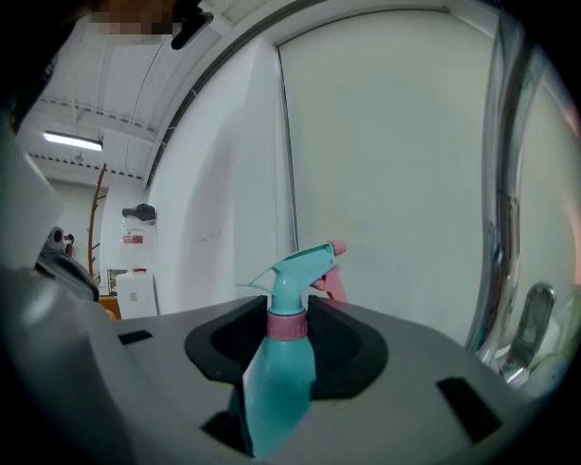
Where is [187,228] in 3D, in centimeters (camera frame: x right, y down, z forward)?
(-31.3, -0.5, 35.7)

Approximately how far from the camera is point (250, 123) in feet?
0.936

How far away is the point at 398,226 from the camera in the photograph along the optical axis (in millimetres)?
220

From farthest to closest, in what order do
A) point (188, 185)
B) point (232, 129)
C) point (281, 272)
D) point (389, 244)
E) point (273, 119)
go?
1. point (188, 185)
2. point (273, 119)
3. point (232, 129)
4. point (389, 244)
5. point (281, 272)

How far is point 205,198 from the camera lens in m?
0.305

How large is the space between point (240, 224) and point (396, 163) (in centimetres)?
33.5

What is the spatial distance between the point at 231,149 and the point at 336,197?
0.258 metres

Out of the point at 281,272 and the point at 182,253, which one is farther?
the point at 182,253

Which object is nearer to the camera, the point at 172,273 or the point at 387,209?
the point at 387,209

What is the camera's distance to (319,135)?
1.068ft

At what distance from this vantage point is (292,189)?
334mm

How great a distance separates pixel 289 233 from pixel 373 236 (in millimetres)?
175

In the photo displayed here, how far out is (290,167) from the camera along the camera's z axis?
34.5 centimetres

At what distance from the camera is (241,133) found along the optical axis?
263mm

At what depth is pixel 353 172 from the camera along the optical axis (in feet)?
0.897

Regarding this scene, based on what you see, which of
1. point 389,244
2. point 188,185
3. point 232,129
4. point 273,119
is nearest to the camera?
point 389,244

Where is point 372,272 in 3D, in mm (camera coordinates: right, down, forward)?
(157, 82, 234)

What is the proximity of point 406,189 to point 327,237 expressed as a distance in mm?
190

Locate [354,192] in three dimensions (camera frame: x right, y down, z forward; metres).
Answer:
(0.134, -0.080, 0.269)

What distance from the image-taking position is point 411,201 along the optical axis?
210mm

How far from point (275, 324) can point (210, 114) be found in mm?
766

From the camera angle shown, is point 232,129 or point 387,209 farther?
point 232,129

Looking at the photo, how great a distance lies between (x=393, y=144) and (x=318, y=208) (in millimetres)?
227
